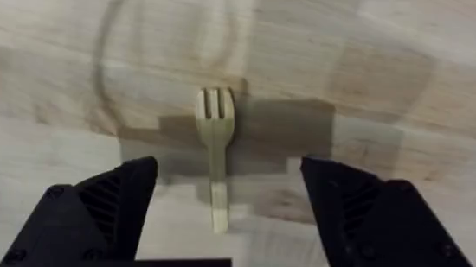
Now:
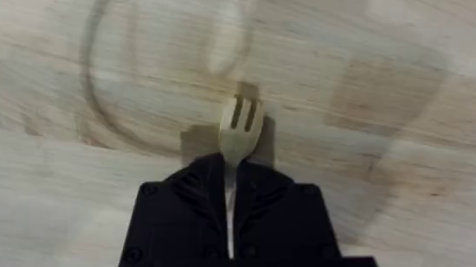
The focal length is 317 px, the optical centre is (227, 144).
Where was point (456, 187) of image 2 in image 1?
[449, 172]
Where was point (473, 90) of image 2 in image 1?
[461, 75]
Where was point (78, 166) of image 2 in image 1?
[85, 154]
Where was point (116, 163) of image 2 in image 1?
[122, 151]
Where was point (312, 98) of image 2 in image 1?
[309, 85]
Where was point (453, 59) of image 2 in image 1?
[440, 45]
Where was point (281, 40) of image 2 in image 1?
[278, 28]
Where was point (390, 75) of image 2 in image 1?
[382, 62]
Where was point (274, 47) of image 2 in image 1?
[272, 35]
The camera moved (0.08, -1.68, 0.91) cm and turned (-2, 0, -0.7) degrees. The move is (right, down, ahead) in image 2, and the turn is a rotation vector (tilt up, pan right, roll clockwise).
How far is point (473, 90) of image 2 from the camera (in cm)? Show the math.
Match in image 1: (461, 75)
Lens distortion: small
With the camera's turn undone = (461, 75) rotated by (2, 0, 0.7) degrees = (464, 66)
Parallax in y = 66 − 90 = -24 px
Pixels from centre = 66 − 144 = -78 px
Depth = (focal length × move down − pixels from centre × move ahead) / parallax = (317 × (-1.68) − (-78) × 0.91) / (-24) = (-532.56 − (-70.98)) / (-24) = -461.58 / (-24) = 19.2 cm
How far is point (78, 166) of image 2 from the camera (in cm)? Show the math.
Match in image 1: (85, 154)
Lens distortion: small
With the camera's turn undone = (85, 154) rotated by (2, 0, 0.7) degrees = (85, 141)
Parallax in y = 141 − 166 = -25 px
Pixels from centre = 141 − 144 = -3 px
Depth = (focal length × move down − pixels from centre × move ahead) / parallax = (317 × (-1.68) − (-3) × 0.91) / (-25) = (-532.56 − (-2.73)) / (-25) = -529.83 / (-25) = 21.2 cm
